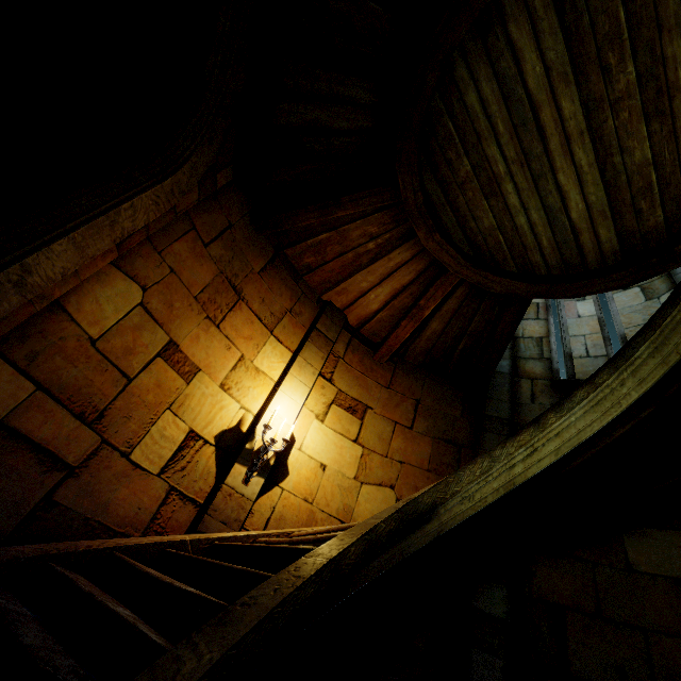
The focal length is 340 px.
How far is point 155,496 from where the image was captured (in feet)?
12.4

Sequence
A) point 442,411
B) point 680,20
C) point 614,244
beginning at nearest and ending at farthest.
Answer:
point 680,20
point 614,244
point 442,411

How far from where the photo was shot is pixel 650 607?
3.95m

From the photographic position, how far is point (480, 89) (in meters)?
3.52

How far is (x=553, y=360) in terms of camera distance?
691 centimetres

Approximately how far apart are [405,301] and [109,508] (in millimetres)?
4966

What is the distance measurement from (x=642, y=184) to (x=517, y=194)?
1.18m

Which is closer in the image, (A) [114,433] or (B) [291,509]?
(A) [114,433]

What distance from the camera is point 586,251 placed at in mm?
4234

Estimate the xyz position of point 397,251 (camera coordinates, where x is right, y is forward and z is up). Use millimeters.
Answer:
(906, 5422, 1415)

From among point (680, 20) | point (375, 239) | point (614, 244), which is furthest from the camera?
point (375, 239)

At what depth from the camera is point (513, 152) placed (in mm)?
3795

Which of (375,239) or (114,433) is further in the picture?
(375,239)

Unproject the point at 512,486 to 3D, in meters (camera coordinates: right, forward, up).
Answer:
(1.53, 3.04, -1.31)

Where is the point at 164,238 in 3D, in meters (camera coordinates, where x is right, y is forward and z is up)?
(-2.13, 4.11, 1.23)

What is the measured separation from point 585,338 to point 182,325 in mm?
7575

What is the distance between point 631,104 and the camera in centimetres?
323

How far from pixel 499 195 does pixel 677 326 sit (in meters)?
2.30

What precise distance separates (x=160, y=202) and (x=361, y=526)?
12.5ft

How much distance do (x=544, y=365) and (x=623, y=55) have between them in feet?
17.1

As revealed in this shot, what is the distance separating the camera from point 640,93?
3.16 metres

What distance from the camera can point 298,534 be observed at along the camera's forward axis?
3949 mm
